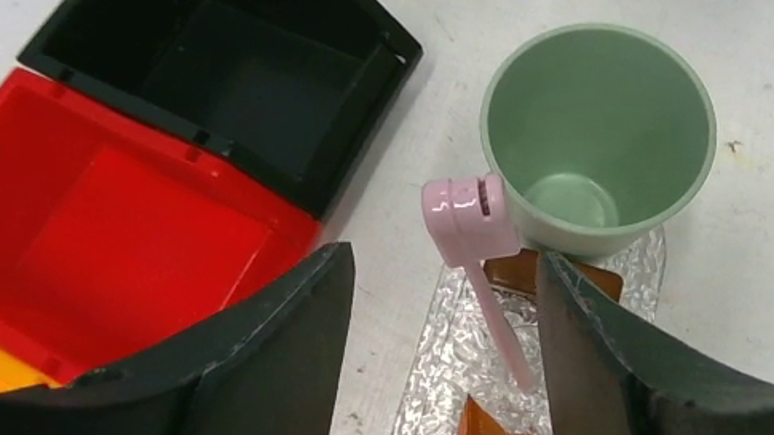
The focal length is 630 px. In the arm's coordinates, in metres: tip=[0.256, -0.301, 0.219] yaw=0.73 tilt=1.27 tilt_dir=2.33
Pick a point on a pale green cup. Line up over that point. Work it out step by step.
Pale green cup: pixel (596, 118)
Going straight down, the gripper lands at: (490, 363)
Offset right in the image ≈ 0.055 m
Offset up in the image ≈ 0.108 m
Image right, in the arm's axes = (cos(yaw), sin(yaw)) = (cos(0.73), sin(0.73)) = (0.745, 0.667)
Image up, in the arm's axes = (-sin(yaw), cos(yaw)) = (-0.667, 0.745)
Move = offset right * image right + offset up * image up = 0.055 * (0.745, 0.667) + 0.108 * (-0.667, 0.745) = (-0.031, 0.117) m
Goal = tip + move = (0.256, -0.301) + (-0.031, 0.117) = (0.225, -0.184) m
Distance to move = sqrt((-0.031)^2 + 0.117^2) = 0.121 m
Lined up to begin with (within 0.02 m)? 0.121 >= 0.02, so no
